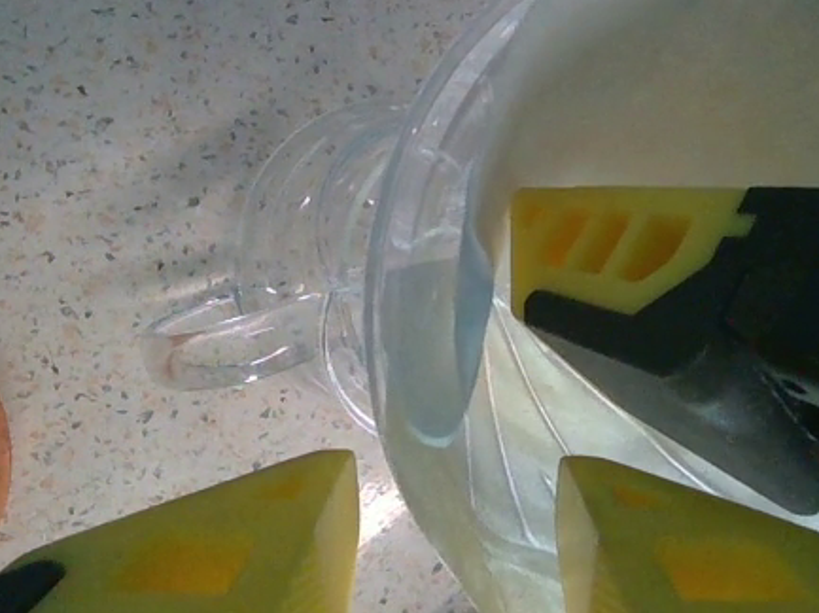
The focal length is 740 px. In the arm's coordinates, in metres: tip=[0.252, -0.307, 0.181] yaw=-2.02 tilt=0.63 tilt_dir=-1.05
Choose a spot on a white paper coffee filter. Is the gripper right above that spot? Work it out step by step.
White paper coffee filter: pixel (731, 53)
Where the gripper would land: (408, 454)
Gap right in the picture ~ 0.046 m
Gap up in the picture ~ 0.061 m
Picture right, in the arm's axes = (cos(yaw), sin(yaw)) = (cos(-2.02), sin(-2.02)) = (-0.434, -0.901)
Picture up, in the arm's axes = (-sin(yaw), cos(yaw)) = (0.901, -0.434)
Move = gap right * picture right + gap up * picture up = 0.046 * (-0.434, -0.901) + 0.061 * (0.901, -0.434) = (0.035, -0.068) m
Goal = tip + move = (0.252, -0.307) + (0.035, -0.068) = (0.287, -0.375) m
Distance to move = sqrt(0.035**2 + (-0.068)**2) = 0.076 m
Lined up (within 0.02 m)? 0.076 >= 0.02, so no
